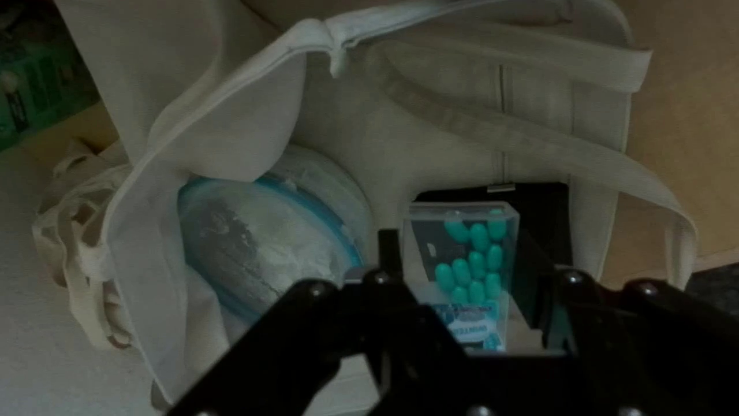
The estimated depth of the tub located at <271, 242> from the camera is 324 millimeters.
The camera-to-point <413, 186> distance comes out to 332 millimeters.
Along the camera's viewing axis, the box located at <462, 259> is 163 millimeters out.
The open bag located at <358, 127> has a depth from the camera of 317 millimeters.
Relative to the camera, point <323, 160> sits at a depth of 322 millimeters.
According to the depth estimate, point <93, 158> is 430 millimeters from the camera.
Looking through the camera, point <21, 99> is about 309 millimeters away.
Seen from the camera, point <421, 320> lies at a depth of 98 millimeters.
